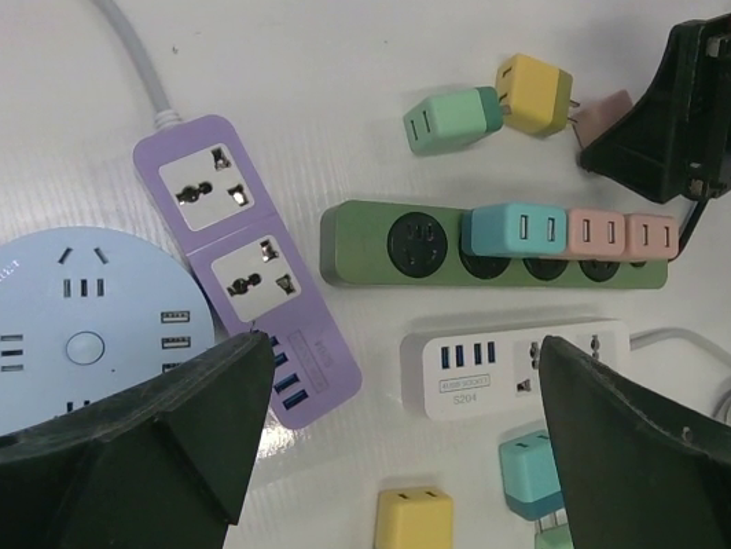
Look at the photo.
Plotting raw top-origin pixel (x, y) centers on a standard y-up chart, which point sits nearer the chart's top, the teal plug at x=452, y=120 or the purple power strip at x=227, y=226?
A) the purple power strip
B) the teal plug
A) the purple power strip
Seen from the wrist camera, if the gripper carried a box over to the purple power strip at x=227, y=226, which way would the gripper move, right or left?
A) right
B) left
B) left
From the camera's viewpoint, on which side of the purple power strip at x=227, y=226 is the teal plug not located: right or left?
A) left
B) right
A) left
